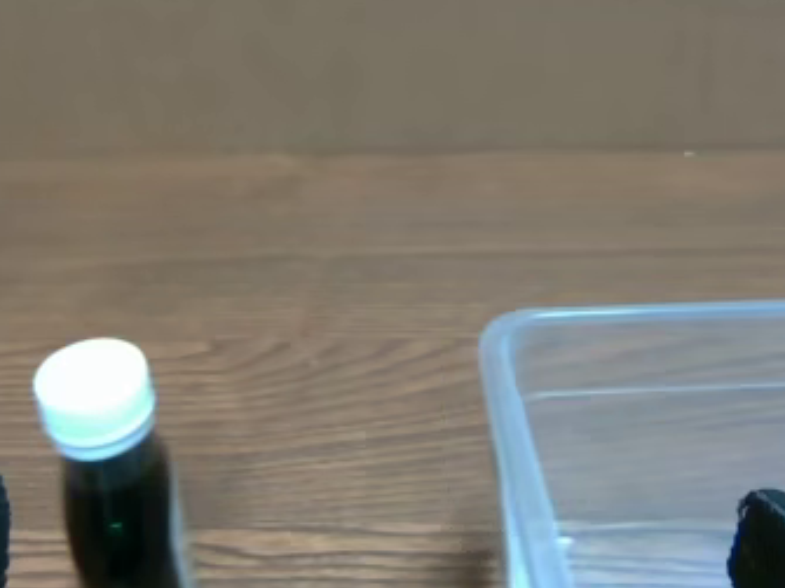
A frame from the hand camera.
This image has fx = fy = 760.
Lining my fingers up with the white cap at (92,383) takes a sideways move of 3.0 in to the left.
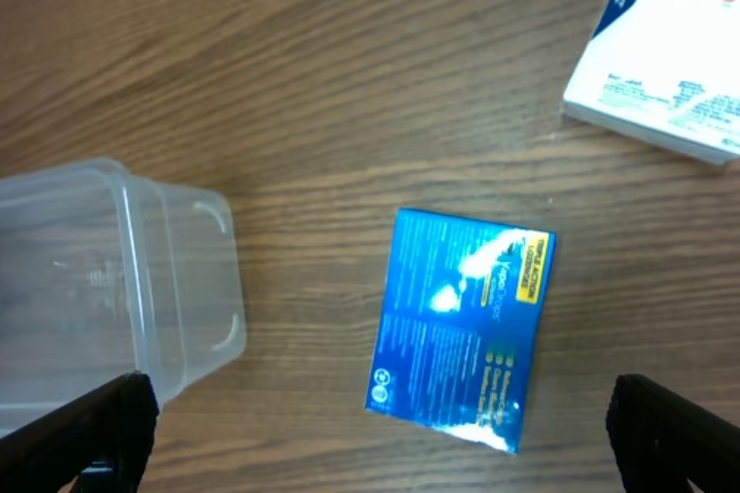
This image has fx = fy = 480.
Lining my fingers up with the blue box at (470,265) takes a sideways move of 1.8 in to the right.
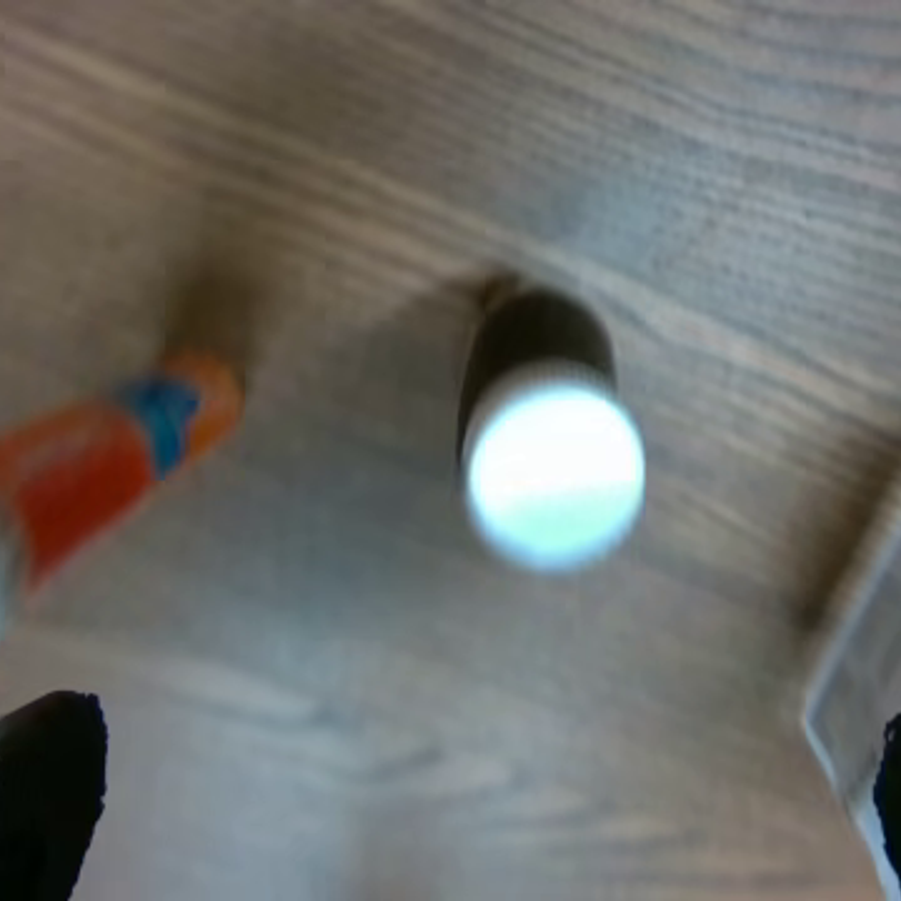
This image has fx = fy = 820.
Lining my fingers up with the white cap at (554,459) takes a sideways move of 0.4 in to the right.
